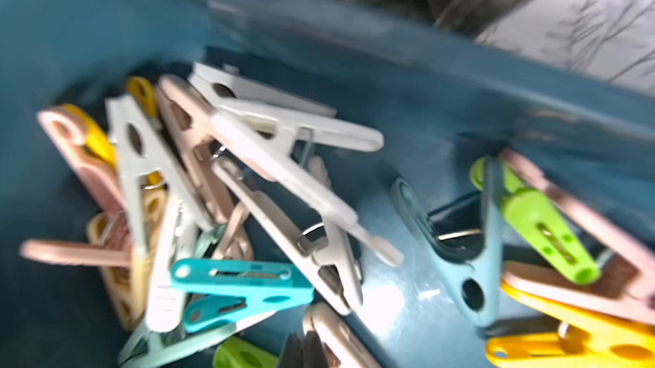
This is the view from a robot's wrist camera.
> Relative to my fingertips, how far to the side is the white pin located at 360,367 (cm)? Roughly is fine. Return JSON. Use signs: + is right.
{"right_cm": 2}
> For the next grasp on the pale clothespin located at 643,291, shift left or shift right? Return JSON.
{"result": "right"}
